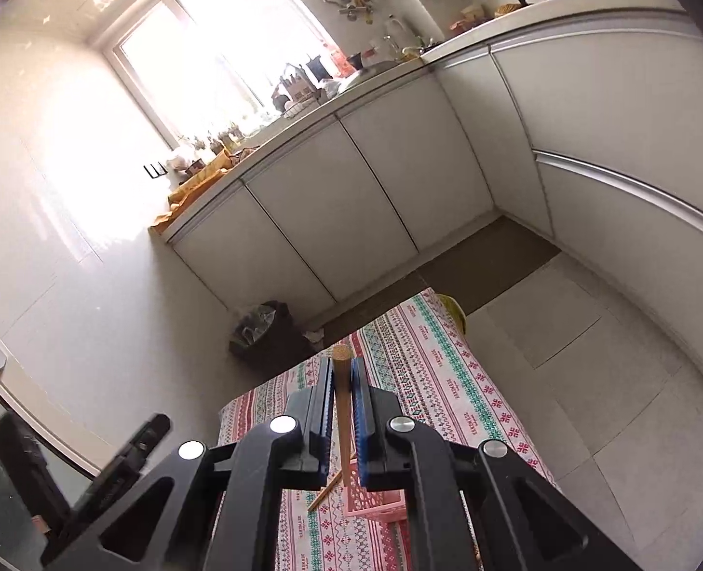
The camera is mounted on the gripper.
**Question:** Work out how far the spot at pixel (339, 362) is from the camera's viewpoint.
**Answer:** around 11.4 cm

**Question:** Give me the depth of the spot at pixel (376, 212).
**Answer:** around 107.6 cm

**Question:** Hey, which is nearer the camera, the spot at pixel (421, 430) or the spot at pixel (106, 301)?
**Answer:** the spot at pixel (421, 430)

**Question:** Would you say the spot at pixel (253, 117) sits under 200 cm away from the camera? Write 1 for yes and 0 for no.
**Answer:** 1

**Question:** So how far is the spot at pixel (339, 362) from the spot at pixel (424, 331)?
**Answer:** around 45.7 cm

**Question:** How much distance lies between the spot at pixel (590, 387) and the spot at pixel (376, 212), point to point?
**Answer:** around 90.3 cm

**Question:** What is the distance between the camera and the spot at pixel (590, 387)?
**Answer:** around 50.5 cm

